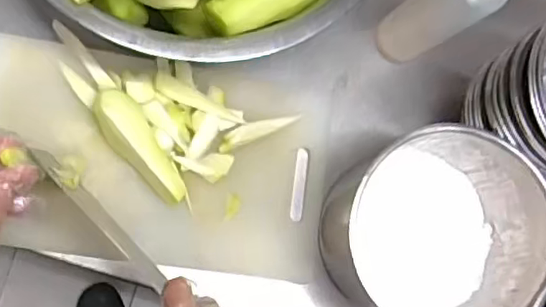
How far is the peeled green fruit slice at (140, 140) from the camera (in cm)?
57.1
